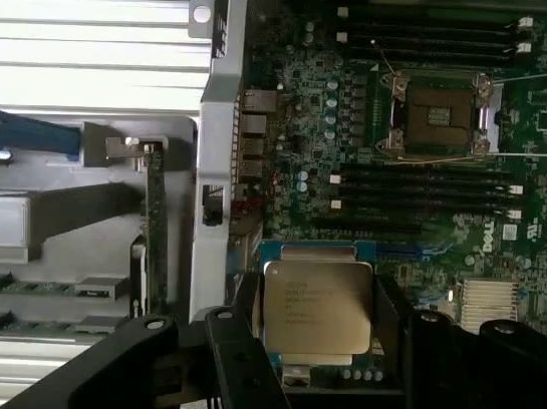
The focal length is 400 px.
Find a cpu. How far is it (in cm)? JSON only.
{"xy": [317, 308], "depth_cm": 13.4}
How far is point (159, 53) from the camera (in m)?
0.36
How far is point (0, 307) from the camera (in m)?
0.36
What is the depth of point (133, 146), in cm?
24.1
